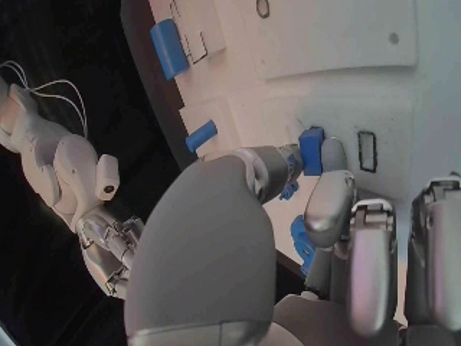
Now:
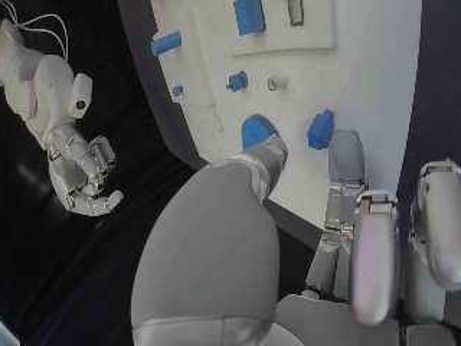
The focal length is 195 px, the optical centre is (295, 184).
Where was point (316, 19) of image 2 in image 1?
[390, 173]
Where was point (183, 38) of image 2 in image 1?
[219, 127]
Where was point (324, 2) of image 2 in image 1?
[402, 162]
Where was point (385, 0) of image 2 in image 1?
out of view
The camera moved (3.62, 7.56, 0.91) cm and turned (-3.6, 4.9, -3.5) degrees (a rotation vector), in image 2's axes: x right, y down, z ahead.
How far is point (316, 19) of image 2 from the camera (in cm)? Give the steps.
Same point in image 1: (390, 173)
Lens distortion: too large to triangulate
Depth: about 10.8 cm
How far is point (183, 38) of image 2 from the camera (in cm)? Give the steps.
Same point in image 1: (219, 127)
Lens distortion: too large to triangulate
Depth: about 19.4 cm
